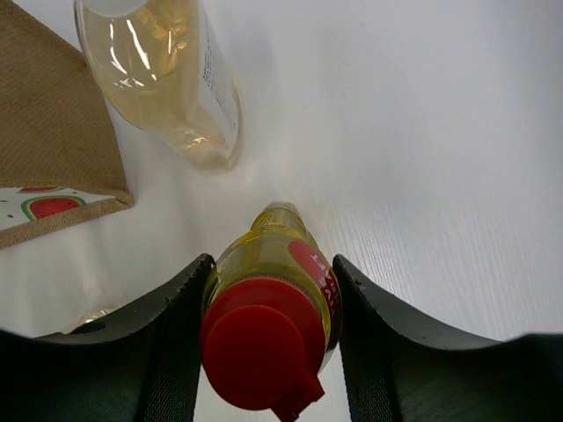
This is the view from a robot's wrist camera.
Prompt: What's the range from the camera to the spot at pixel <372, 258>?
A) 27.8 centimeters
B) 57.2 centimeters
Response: A

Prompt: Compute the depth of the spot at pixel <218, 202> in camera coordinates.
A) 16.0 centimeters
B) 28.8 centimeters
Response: B

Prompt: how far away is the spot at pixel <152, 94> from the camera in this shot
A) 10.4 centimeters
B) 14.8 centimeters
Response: B

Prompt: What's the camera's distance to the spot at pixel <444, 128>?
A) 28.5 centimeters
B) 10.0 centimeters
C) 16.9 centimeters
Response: A

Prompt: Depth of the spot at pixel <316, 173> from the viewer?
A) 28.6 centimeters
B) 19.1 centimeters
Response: A

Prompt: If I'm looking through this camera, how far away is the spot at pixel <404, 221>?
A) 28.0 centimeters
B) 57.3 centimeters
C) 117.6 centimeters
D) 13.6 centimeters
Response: A

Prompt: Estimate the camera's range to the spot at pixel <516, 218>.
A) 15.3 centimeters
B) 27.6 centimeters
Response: B

